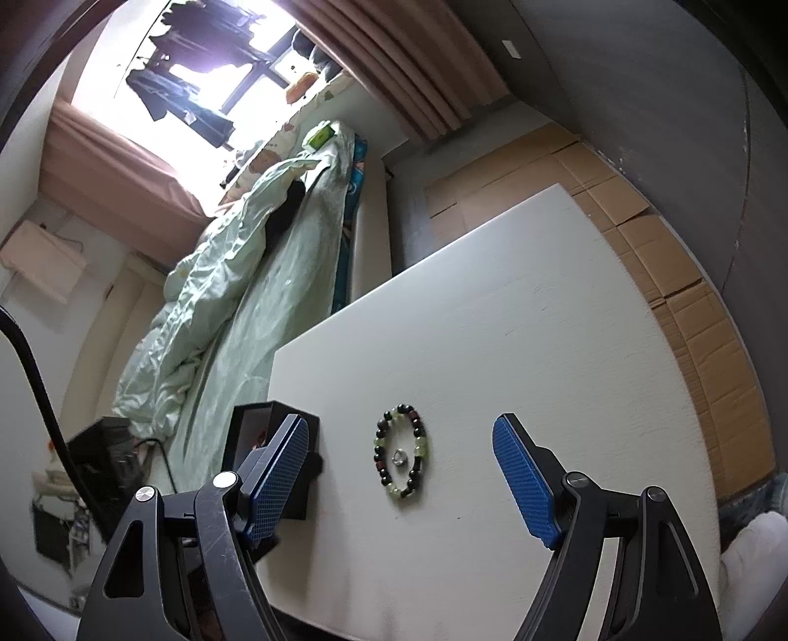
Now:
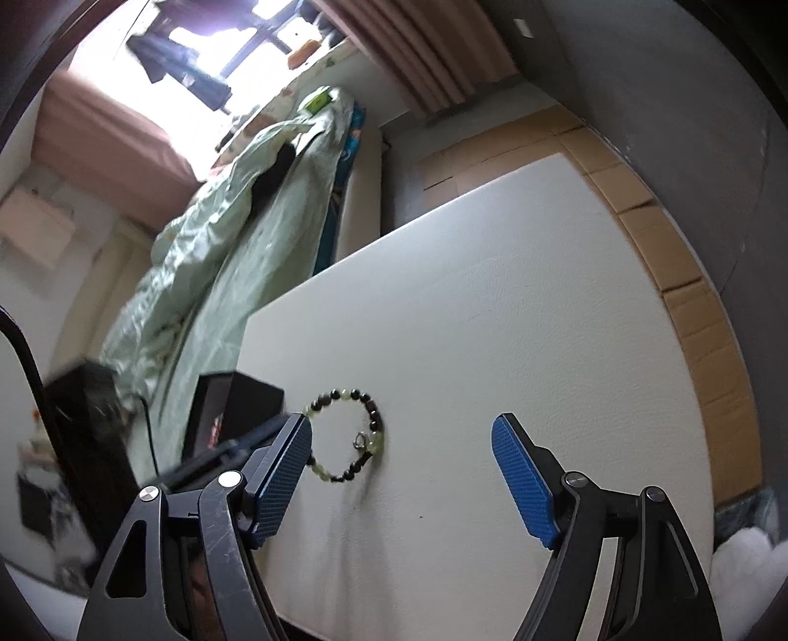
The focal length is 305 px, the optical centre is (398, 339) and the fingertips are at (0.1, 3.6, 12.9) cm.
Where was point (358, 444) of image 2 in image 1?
[397, 460]
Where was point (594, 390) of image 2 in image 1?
[602, 397]
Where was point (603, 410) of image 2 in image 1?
[612, 416]
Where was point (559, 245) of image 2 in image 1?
[562, 268]
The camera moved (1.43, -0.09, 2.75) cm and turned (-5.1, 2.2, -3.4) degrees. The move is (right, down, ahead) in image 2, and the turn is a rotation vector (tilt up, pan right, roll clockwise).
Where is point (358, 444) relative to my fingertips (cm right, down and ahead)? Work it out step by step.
Match in image 1: (397, 460)
Lens distortion: too large to triangulate
Estimated depth ~ 20.4 cm
Right of the camera ~ -2.8 cm
Down from the camera ~ 7.4 cm
Offset = (right, down, depth) - fingertips = (-2.8, 7.4, 20.4) - (0.1, 3.6, 12.9) = (-2.9, 3.8, 7.5) cm
If I closed now, would that point be between the fingertips? no
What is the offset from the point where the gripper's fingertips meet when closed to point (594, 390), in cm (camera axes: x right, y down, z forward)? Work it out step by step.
Match in image 1: (602, 397)
Lens distortion: too large to triangulate
Estimated depth ~ 12.7 cm
Right of the camera ~ 9.7 cm
Down from the camera ~ 2.5 cm
Offset = (right, down, depth) - fingertips = (9.7, 2.5, 12.7) - (0.1, 3.6, 12.9) = (9.6, -1.1, -0.2) cm
If I closed now, would that point be between the fingertips? no
